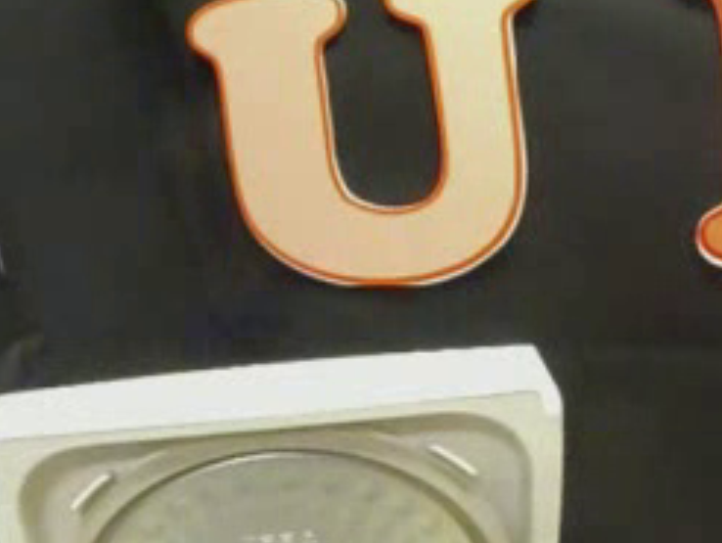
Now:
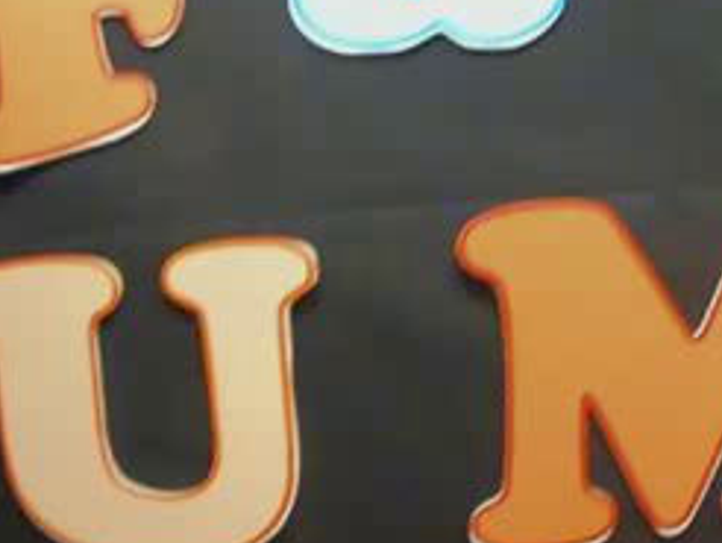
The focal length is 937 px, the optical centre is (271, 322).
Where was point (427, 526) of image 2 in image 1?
[655, 235]
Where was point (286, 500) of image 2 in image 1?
[513, 210]
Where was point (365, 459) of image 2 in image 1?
[591, 167]
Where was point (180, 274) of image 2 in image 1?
out of view
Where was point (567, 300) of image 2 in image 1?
out of view
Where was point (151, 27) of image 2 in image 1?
out of view
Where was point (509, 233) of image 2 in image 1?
out of view
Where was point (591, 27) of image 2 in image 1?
out of view
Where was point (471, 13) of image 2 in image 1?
out of view
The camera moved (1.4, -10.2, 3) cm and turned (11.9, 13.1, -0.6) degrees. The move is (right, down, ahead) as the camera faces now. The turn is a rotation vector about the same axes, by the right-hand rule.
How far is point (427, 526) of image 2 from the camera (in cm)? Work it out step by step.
Same point in image 1: (655, 235)
Lens distortion: too large to triangulate
Depth ~ 70.3 cm
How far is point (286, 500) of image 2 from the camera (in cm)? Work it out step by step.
Same point in image 1: (513, 210)
Lens distortion: too large to triangulate
Depth ~ 74.0 cm
